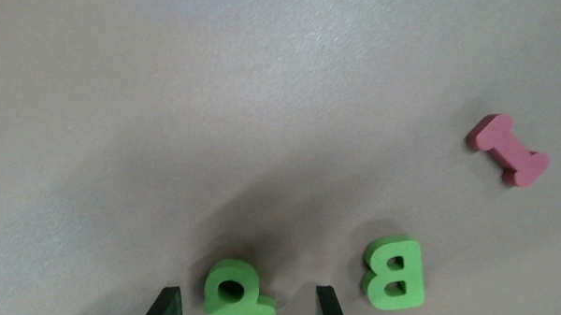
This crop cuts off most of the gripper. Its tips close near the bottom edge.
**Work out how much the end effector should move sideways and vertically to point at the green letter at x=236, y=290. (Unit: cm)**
left: 0.6 cm; up: 0.5 cm

